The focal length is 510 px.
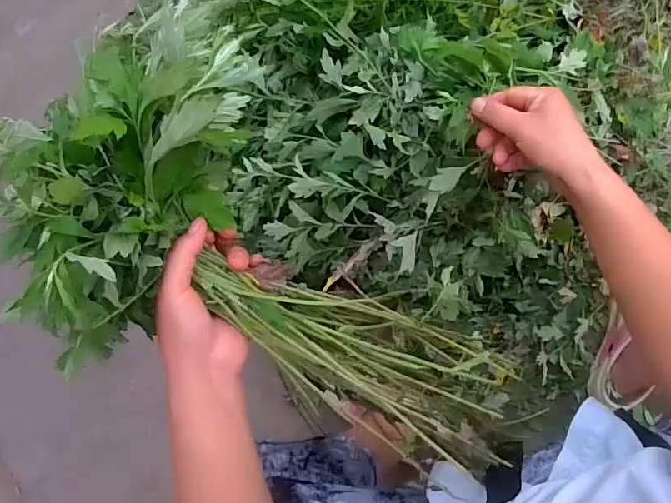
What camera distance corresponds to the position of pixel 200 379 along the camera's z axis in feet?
1.07

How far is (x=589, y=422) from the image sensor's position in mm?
374

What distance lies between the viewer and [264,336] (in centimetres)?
34.9

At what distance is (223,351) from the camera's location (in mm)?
339

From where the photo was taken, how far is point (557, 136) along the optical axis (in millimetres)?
358

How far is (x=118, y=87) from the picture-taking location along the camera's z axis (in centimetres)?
29.4
